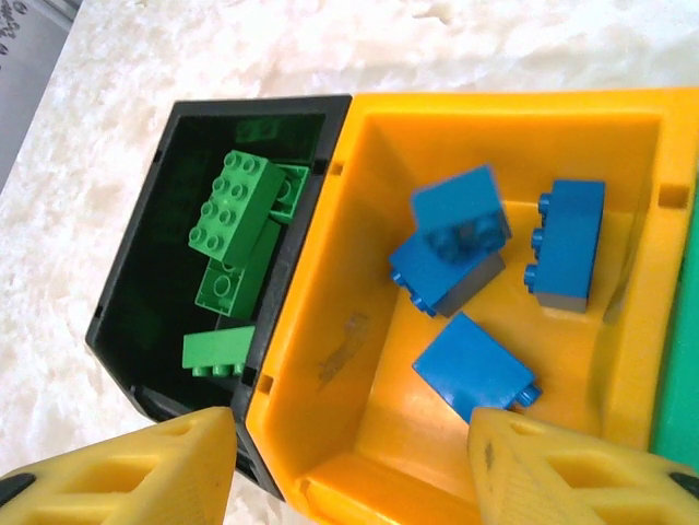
Would the blue brick at (464, 363) get closer to the centre if the camera's view shifted right?
A. yes
B. no
A
Sliding the blue brick at (464, 363) straight sideways out of the frame, which way is the shorter trip, left or right?
A. right
B. left
A
Suppose the picture is rotated 270 degrees clockwise. Is the blue four-stud lego at (460, 216) then in the bottom or top half?
A. top
B. bottom
A
To push the blue four-stud lego at (460, 216) off the nearer of the photo's left and right edges, which side of it do I poke, left or right?
A. left
B. right
A
If a printer prints this photo starting from its bottom edge, which of the blue four-stud lego at (460, 216) or the blue brick at (464, 363) gets printed first?
A. the blue four-stud lego
B. the blue brick
B
